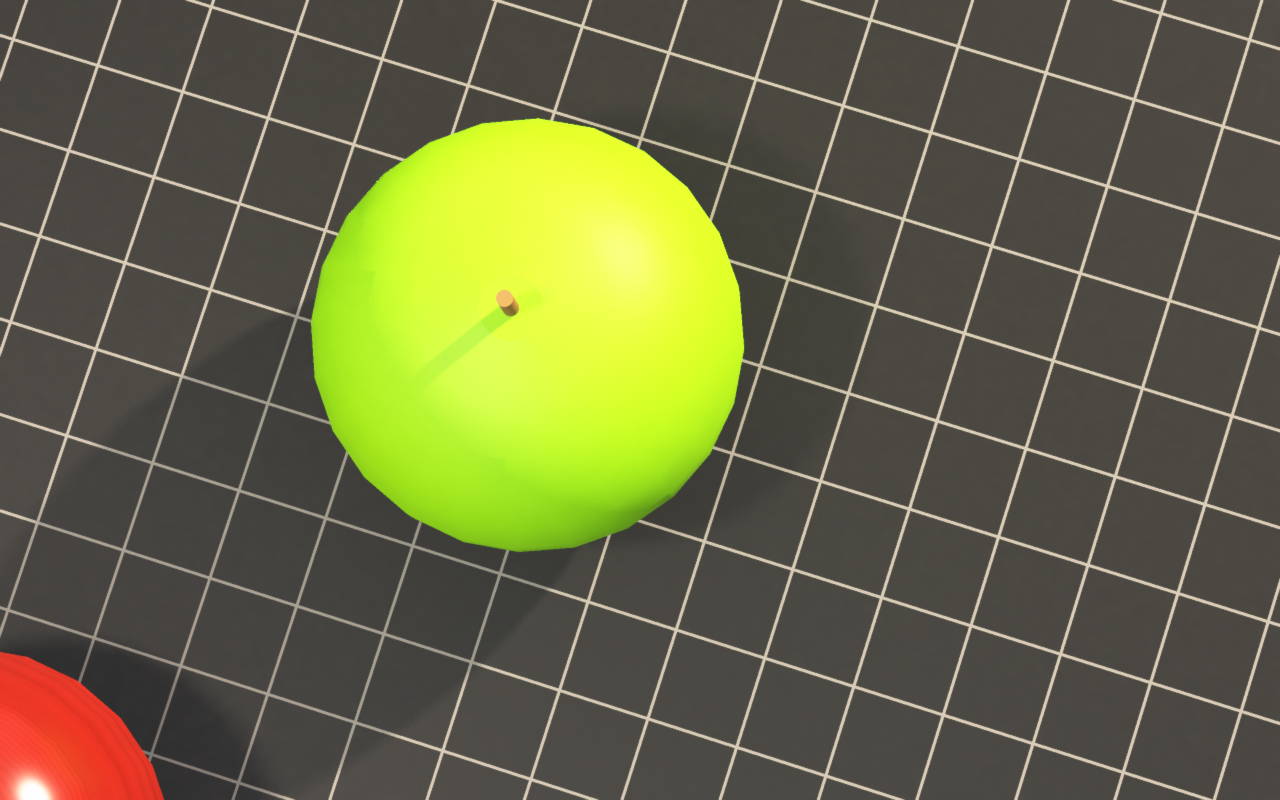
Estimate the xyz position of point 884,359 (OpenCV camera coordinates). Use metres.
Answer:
(0.040, -0.007, 0.563)

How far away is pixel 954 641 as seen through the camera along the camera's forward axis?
557 mm

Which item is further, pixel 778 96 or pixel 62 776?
pixel 778 96

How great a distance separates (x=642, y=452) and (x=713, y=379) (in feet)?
0.05

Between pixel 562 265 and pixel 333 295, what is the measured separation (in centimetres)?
3.8

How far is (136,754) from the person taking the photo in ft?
1.73

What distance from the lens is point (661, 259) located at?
51.3 centimetres

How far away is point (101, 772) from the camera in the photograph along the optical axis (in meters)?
0.52

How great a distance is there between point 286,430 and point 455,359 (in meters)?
0.07

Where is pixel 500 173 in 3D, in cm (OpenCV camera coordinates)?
(-2.1, -3.3, 51.3)

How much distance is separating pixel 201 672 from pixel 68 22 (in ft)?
0.36

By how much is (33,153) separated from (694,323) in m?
0.13

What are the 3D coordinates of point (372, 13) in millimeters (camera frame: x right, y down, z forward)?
(-44, -64, 574)

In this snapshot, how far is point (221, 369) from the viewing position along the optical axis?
22.39 inches

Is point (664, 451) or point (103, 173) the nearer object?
point (664, 451)

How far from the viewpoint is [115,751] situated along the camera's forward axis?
52.2cm

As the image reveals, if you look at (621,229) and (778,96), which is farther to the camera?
(778,96)

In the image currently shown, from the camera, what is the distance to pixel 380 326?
51.1 centimetres

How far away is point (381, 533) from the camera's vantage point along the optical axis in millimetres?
564

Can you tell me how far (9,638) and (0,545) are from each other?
1.5cm

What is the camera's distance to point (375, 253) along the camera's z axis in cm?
51.5
